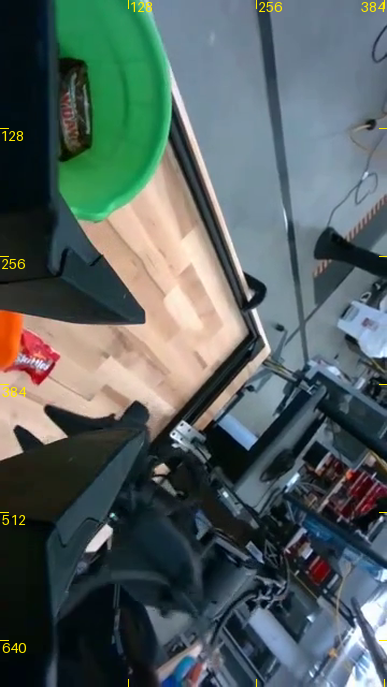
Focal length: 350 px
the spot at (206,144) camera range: 154.6 cm
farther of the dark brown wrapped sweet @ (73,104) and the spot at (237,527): The spot at (237,527)
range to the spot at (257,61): 150.9 cm
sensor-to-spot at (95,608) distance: 73.9 cm
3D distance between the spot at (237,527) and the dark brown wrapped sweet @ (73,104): 64.1 cm
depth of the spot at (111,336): 59.1 cm
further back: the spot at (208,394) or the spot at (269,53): The spot at (269,53)
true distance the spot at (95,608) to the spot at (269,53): 210.3 cm
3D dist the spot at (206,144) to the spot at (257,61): 41.2 cm
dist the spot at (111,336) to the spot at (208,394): 38.7 cm
